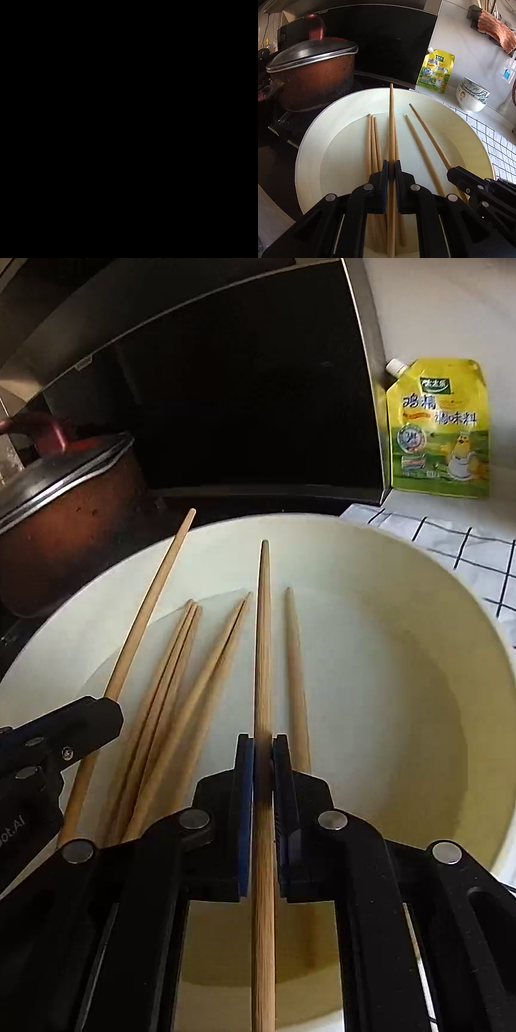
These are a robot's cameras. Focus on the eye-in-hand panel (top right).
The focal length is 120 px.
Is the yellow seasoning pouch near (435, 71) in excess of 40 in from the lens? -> No.
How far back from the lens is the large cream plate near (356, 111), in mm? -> Around 224 mm.
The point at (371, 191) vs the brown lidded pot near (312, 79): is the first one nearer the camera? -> Yes.
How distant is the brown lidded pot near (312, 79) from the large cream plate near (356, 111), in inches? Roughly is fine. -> 4 in
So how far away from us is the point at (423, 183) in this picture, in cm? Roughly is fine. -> I'd say 17 cm.
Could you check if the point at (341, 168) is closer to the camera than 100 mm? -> No.
